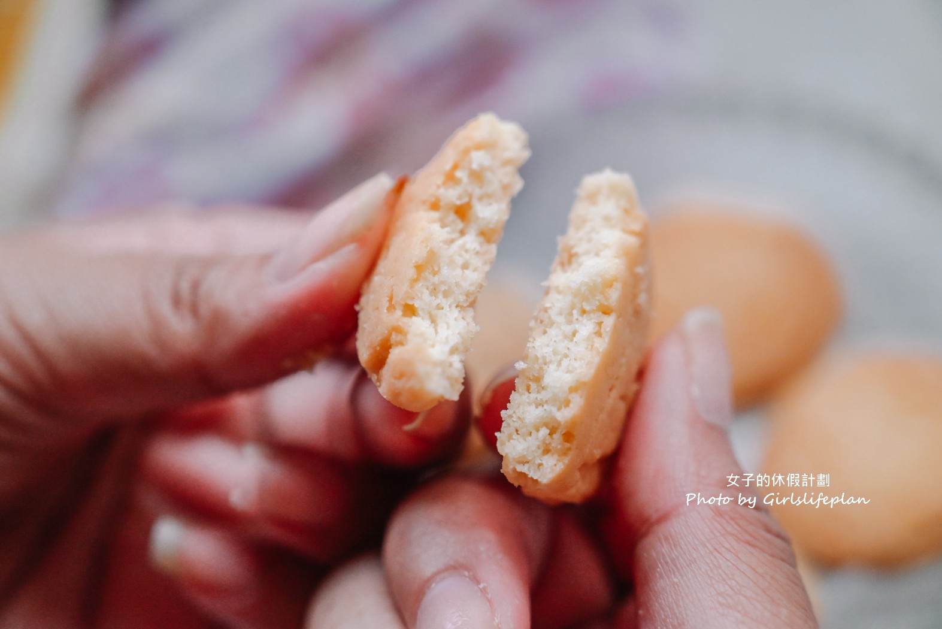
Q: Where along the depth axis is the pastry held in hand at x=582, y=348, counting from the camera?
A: That's 11.1 cm.
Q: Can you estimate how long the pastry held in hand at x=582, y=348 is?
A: It comes to about 4.0 cm.
